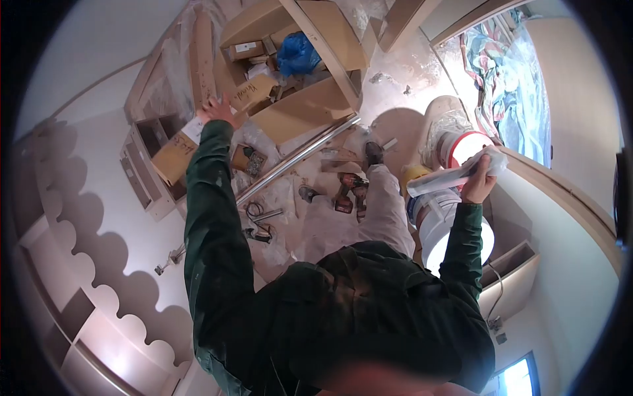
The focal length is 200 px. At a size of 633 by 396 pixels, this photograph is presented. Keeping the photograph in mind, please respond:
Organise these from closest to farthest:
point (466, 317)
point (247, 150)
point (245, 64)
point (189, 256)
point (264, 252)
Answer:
point (466, 317), point (189, 256), point (245, 64), point (247, 150), point (264, 252)

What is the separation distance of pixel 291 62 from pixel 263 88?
0.454 meters

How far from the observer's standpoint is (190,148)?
0.396 meters

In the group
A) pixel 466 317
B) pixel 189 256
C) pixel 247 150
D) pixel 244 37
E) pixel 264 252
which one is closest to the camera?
pixel 466 317

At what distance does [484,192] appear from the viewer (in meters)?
0.317

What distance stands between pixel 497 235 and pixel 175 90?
8.784 feet

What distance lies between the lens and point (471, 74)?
75.2 cm

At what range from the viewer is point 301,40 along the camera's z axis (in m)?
0.800

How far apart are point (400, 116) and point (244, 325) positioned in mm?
1183

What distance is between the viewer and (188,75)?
95.3cm

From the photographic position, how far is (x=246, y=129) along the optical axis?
117.6cm

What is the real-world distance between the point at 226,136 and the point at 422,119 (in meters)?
1.060

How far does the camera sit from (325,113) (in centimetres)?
95.4

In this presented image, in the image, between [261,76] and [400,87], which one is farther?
[400,87]

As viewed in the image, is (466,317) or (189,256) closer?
(466,317)

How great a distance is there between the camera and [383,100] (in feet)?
3.297

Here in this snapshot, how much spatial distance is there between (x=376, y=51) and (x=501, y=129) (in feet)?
2.826

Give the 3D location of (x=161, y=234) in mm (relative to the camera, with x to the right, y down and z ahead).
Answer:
(-1058, 238, 1048)

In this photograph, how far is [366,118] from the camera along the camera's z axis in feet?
3.481

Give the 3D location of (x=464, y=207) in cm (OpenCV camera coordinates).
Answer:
(31.8, 1.8, 36.2)

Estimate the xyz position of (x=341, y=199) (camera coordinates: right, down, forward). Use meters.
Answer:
(0.138, 0.002, 1.282)

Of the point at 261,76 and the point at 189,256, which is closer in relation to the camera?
the point at 189,256

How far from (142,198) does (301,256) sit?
1.084 metres
